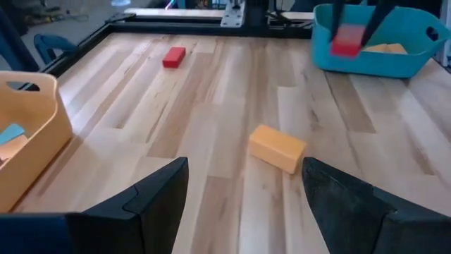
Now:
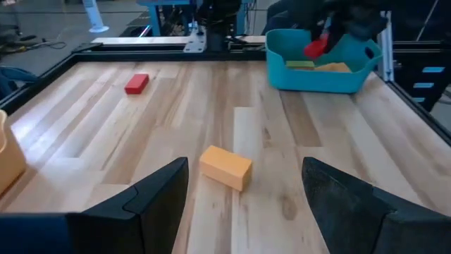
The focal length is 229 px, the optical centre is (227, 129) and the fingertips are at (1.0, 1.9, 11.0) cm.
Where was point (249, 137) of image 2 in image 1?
[296, 119]
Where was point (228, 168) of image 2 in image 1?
[281, 149]
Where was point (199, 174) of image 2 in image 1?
[247, 153]
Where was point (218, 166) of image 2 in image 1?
[270, 146]
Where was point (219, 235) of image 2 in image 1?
[272, 218]
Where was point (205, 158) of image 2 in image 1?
[255, 137]
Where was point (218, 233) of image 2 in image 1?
[270, 215]
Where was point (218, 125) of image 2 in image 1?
[262, 104]
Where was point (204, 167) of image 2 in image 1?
[253, 146]
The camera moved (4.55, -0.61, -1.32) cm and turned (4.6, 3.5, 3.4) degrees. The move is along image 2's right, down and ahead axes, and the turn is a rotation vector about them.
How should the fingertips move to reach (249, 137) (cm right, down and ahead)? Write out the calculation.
Match in image 1: (296, 119)
Lens distortion: small
With the camera's turn undone = (296, 119) rotated by (-4.6, -3.5, -3.4) degrees = (281, 134)
Shift in x = 281 - 249 = 32 px
Pixels from centre = 281 - 227 = 54 px
Depth = (focal length * move right - pixels from centre * move ahead) / shift = (229 * 4.55 - 54 * (-1.32)) / 32 = (1041.95 - (-71.28)) / 32 = 1113.23 / 32 = 34.8 cm
Right of the camera = (x - centre x) * depth / focal length = (249 - 227) * 34.8 / 229 = 3.3 cm
Down from the camera = (y - centre y) * depth / focal length = (137 - 129) * 34.8 / 229 = 1.2 cm
Offset = (right, down, depth) - fingertips = (3.3, 1.2, 34.8) - (1.0, 1.9, 11.0) = (2.3, -0.7, 23.8) cm
Between the fingers? no
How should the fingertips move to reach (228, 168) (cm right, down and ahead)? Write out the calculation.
Match in image 1: (281, 149)
Lens distortion: small
With the camera's turn undone = (281, 149) rotated by (-4.6, -3.5, -3.4) degrees = (269, 164)
Shift in x = 269 - 228 = 41 px
Pixels from centre = 269 - 227 = 42 px
Depth = (focal length * move right - pixels from centre * move ahead) / shift = (229 * 4.55 - 42 * (-1.32)) / 41 = (1041.95 - (-55.44)) / 41 = 1097.39 / 41 = 26.8 cm
Right of the camera ≈ 0.2 cm
Down from the camera ≈ 4.7 cm
Offset = (right, down, depth) - fingertips = (0.2, 4.7, 26.8) - (1.0, 1.9, 11.0) = (-0.8, 2.8, 15.8) cm
Between the fingers? no
